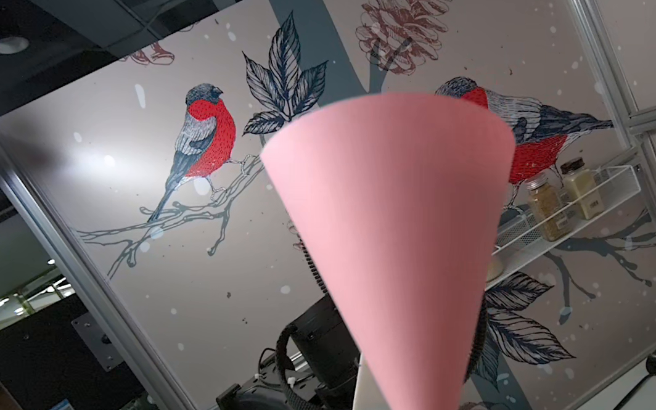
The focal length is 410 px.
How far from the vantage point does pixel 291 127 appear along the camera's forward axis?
106 millimetres

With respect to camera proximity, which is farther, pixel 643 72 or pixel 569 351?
pixel 569 351

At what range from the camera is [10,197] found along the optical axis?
794 mm

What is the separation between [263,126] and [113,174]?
0.26m

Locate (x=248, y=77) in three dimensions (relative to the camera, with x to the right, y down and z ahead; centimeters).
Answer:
(-13.0, -20.8, 82.9)

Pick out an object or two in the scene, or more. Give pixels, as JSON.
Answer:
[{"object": "paper", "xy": [398, 219]}]

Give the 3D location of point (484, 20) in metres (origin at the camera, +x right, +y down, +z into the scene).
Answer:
(0.310, -0.339, 0.807)

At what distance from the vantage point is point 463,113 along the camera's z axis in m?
0.10

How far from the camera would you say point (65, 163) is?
82.6cm

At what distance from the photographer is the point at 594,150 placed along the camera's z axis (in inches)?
31.52

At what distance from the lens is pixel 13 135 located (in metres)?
0.82

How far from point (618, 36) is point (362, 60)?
1.654 ft

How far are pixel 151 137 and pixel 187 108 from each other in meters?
0.07

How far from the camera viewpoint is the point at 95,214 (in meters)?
0.83

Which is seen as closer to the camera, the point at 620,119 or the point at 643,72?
the point at 643,72

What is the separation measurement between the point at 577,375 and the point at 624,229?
0.32 metres

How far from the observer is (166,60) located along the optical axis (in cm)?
82.9
